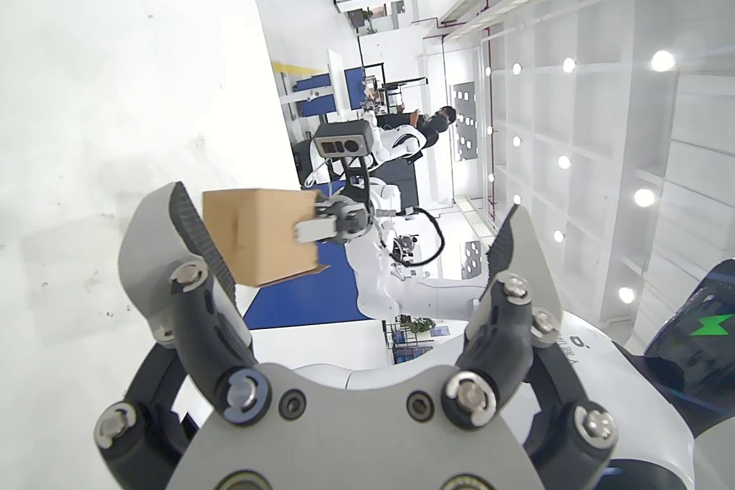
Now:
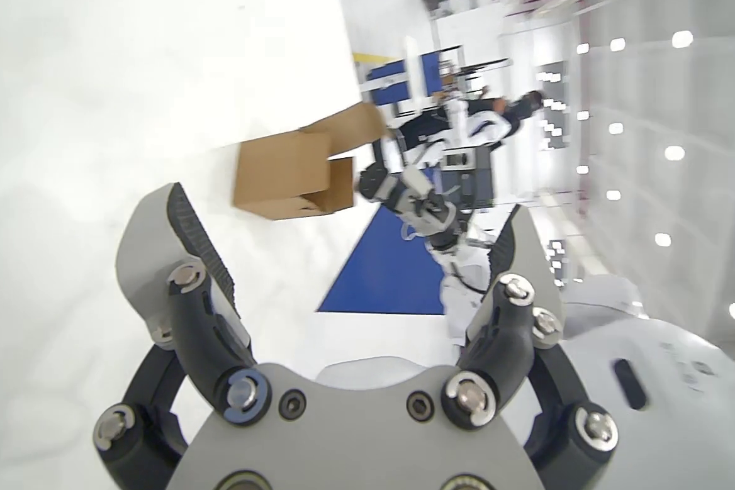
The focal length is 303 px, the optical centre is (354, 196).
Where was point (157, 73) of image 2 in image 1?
[54, 82]
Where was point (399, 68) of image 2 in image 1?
[325, 81]
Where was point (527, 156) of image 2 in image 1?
[444, 167]
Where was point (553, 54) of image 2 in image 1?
[464, 75]
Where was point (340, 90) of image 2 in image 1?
[261, 102]
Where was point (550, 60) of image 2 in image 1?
[462, 80]
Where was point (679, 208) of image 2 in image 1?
[570, 208]
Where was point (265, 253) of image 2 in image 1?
hidden
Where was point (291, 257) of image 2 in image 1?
hidden
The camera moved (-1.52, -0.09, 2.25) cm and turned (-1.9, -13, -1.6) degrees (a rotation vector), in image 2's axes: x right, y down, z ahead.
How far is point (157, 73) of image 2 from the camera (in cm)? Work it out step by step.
Same point in image 1: (54, 82)
Lens distortion: too large to triangulate
Depth by eye ≈ 26.5 cm
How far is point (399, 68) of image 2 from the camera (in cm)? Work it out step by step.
Same point in image 1: (325, 81)
Lens distortion: small
Corrected for the turn = (325, 81) rotated by (1.9, 13, 1.6) degrees = (398, 69)
Parallax in x = 398 - 399 = -1 px, too small to triangulate
Depth by eye ≈ 308.4 cm
